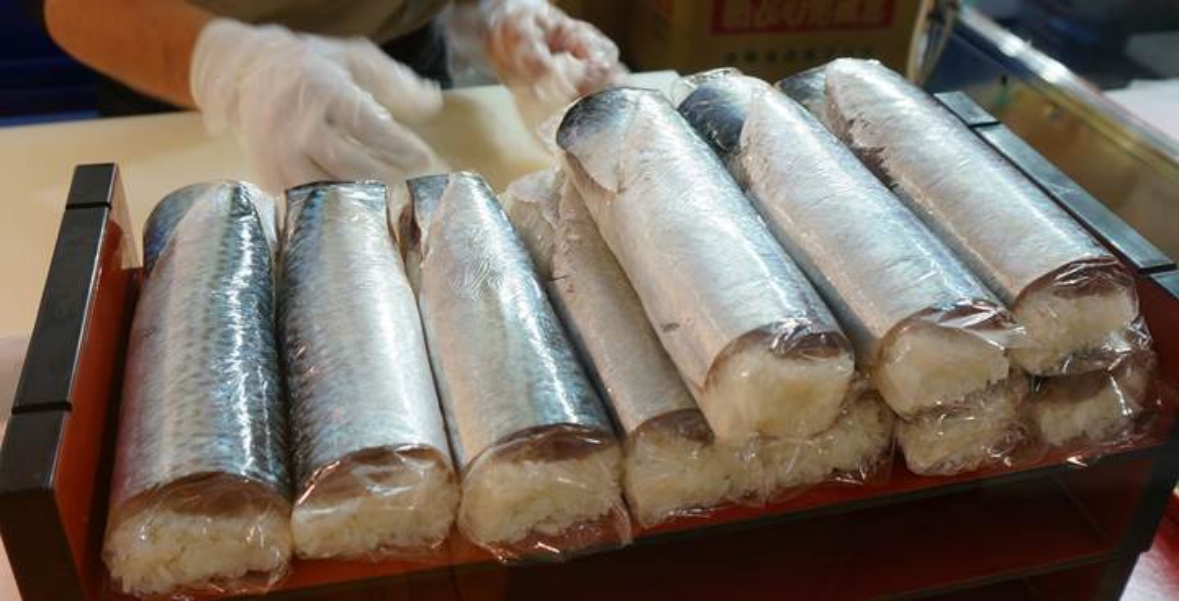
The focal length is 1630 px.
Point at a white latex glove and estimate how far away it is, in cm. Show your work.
Pixel: (311, 103)
Edge pixels: (194, 64), (442, 162)
Size in pixels = sqrt((442 - 194)**2 + (162 - 64)**2) = 267 px
Real size ~ 16.5 cm
Depth = focal length * real size / size in pixels = 1630 * 16.5 / 267 = 100.7 cm
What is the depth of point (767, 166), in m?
0.804
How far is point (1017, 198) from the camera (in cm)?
78.0
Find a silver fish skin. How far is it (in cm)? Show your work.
Pixel: (840, 221)
Edge pixels: (700, 84), (1001, 336)
Size in pixels = sqrt((1001 - 700)**2 + (336 - 84)**2) = 393 px
Real size ~ 18.4 cm
Depth = focal length * real size / size in pixels = 1630 * 18.4 / 393 = 76.3 cm
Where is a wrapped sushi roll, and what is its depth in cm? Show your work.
Pixel: (510, 387)
Edge pixels: (441, 177), (569, 554)
Size in pixels = sqrt((569 - 441)**2 + (554 - 177)**2) = 398 px
Real size ~ 17.4 cm
Depth = focal length * real size / size in pixels = 1630 * 17.4 / 398 = 71.3 cm
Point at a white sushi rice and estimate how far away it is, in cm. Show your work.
Pixel: (377, 510)
Edge pixels: (292, 528), (457, 493)
Size in pixels = sqrt((457 - 292)**2 + (528 - 493)**2) = 169 px
Real size ~ 7.1 cm
Depth = focal length * real size / size in pixels = 1630 * 7.1 / 169 = 68.5 cm
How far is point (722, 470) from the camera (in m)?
0.726
